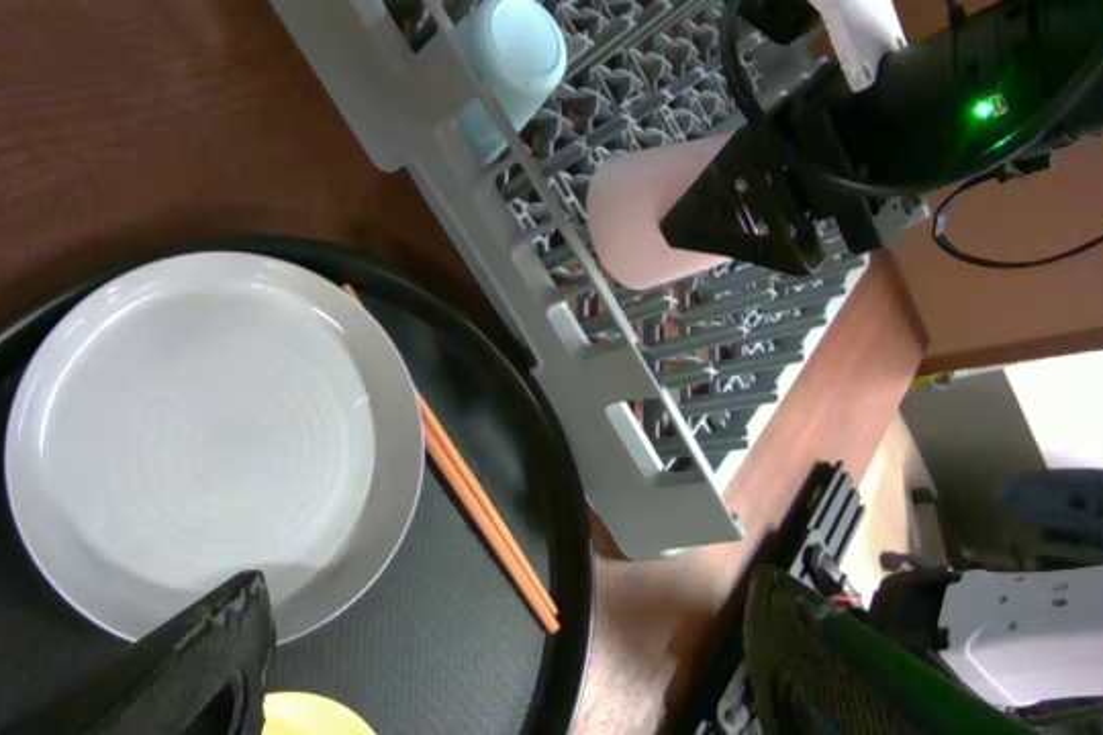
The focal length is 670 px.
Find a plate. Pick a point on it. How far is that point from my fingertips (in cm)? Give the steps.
Where the fingertips would meet: at (507, 603), depth ~ 9.5 cm
Plate: at (215, 437), depth ~ 32.3 cm
Forward = object depth - fingertip depth = 32.3 - 9.5 = 22.8 cm
Right of the fingertips ~ -14.5 cm
Down from the fingertips ~ 0.0 cm
Straight-line distance = sqrt(forward**2 + right**2 + down**2) = sqrt(22.8**2 + (-14.5)**2 + 0.0**2) = 27.0 cm
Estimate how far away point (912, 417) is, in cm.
232.7
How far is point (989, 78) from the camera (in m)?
0.222
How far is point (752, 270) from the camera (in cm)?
57.2
